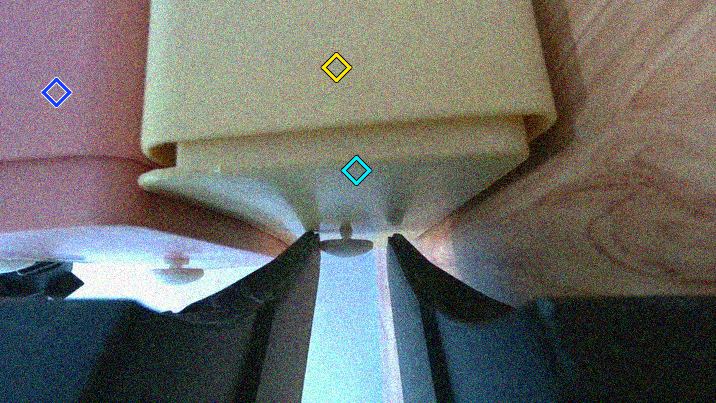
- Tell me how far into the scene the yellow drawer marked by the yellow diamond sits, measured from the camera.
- 0.059 m.
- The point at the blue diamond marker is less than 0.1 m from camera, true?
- Yep.
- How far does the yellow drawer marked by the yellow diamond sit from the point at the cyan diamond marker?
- 0.018 m.
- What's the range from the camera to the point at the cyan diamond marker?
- 0.067 m.
